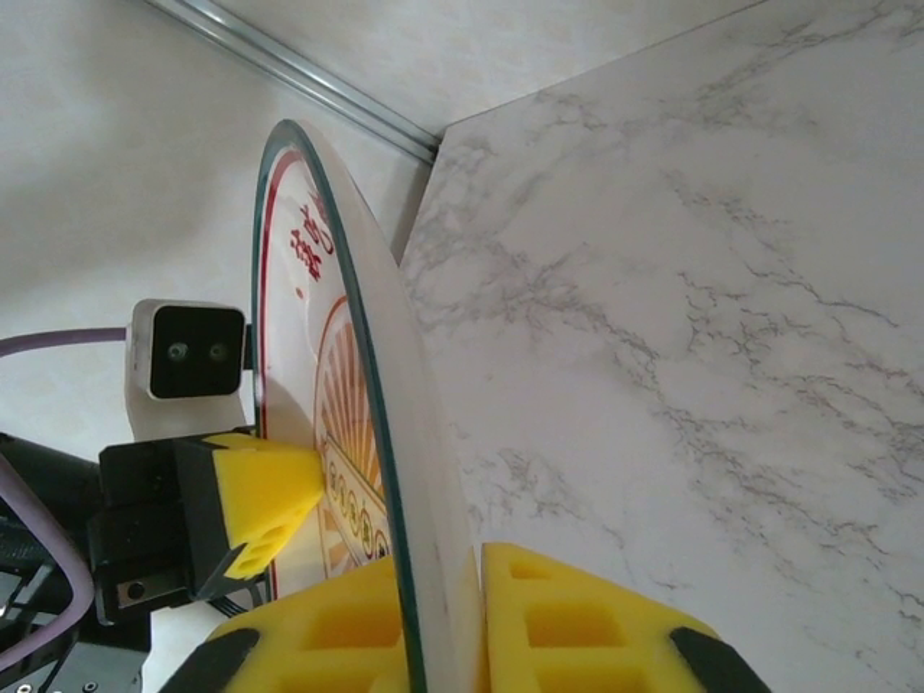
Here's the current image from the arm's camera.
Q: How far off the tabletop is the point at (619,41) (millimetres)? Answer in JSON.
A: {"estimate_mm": 17}
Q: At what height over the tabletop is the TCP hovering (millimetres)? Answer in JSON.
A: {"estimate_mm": 219}
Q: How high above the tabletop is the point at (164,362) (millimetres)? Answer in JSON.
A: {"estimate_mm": 248}
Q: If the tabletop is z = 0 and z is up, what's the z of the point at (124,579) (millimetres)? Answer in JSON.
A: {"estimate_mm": 240}
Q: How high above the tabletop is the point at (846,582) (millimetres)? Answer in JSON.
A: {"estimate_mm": 0}
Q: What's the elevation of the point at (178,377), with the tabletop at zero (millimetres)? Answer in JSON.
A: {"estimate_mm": 241}
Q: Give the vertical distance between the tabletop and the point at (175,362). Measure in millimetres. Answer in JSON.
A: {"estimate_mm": 244}
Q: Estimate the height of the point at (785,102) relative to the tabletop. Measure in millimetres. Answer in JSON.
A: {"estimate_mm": 0}
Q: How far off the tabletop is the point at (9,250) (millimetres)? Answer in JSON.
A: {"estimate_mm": 358}
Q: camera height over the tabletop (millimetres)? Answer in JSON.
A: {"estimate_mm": 280}
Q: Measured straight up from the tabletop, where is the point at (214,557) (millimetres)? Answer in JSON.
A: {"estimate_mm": 220}
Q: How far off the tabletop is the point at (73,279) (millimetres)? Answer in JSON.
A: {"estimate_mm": 302}
